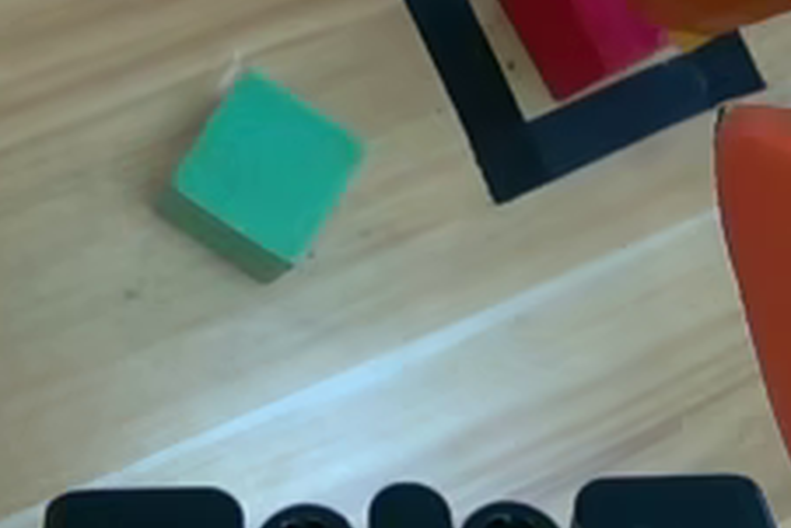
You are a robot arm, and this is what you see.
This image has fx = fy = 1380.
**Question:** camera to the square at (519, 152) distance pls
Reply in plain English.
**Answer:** The camera is separated from the square at (519, 152) by 16.7 inches.

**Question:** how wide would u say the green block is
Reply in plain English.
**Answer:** Width-wise, the green block comes in at 1.6 inches.

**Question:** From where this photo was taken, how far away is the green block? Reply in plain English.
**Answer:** The photo places the green block at a depth of 14.4 inches.

